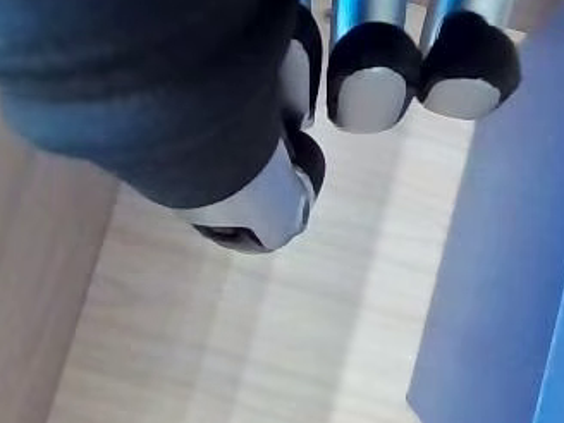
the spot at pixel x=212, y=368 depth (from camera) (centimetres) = 43
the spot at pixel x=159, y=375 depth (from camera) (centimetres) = 43
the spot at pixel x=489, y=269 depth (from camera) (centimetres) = 33
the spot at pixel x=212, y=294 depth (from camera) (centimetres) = 43
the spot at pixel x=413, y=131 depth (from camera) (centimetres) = 44
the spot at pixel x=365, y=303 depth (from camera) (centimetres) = 44
